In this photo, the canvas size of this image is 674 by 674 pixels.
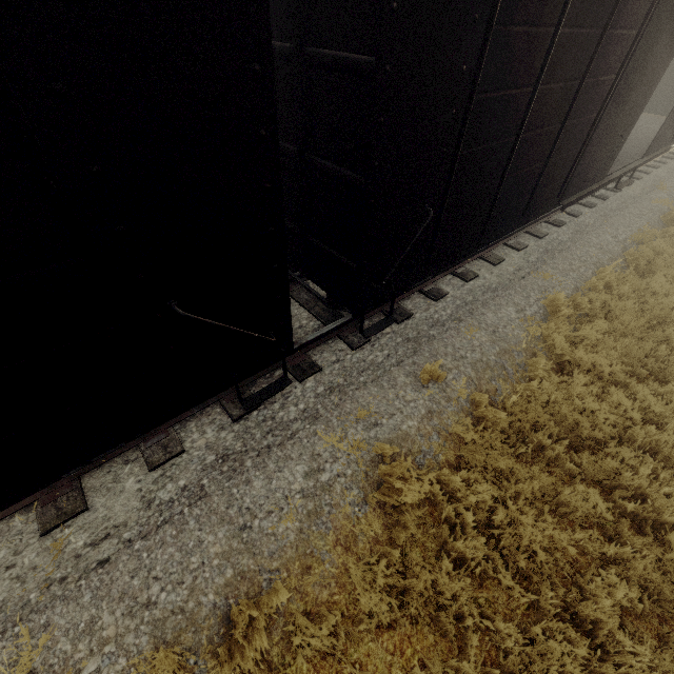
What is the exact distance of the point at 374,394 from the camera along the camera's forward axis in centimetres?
494

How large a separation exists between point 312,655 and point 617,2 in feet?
26.4

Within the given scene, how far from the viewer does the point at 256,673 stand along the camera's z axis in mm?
3002

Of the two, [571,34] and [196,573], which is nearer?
[196,573]

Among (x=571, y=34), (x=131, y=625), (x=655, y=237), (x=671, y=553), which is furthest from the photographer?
(x=655, y=237)

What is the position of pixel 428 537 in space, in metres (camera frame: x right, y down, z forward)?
(1.11, 2.43, 4.09)

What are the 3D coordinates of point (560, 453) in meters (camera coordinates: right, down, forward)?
(3.12, 1.62, 4.70)

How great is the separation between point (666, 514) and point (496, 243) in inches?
227

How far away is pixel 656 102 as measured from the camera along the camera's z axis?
45.3ft

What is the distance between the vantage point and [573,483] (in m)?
4.52

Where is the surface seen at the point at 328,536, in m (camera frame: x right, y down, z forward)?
(-0.10, 2.23, 3.76)

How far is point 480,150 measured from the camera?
13.0ft

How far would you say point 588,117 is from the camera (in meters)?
5.42

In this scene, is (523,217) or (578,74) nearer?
(578,74)

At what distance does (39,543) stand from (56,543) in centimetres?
26

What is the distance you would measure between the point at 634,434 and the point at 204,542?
233 inches

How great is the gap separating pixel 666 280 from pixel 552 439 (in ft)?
20.0

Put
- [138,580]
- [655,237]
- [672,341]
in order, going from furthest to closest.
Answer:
[655,237] > [672,341] > [138,580]

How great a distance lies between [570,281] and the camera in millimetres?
7301

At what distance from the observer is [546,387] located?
551 cm

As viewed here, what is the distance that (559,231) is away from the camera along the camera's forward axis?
8.70m

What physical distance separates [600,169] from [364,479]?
25.2 feet

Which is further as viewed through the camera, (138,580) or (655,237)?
(655,237)
